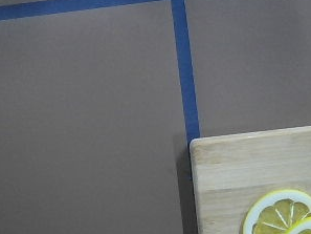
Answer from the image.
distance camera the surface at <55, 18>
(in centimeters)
36.0 centimeters.
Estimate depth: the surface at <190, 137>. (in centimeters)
35.8 centimeters.
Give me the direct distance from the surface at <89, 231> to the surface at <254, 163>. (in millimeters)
131 millimeters.
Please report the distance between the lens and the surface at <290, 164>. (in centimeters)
34.3 centimeters.
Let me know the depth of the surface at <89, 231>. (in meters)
0.361 meters.
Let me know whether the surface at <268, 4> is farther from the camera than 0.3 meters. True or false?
True.
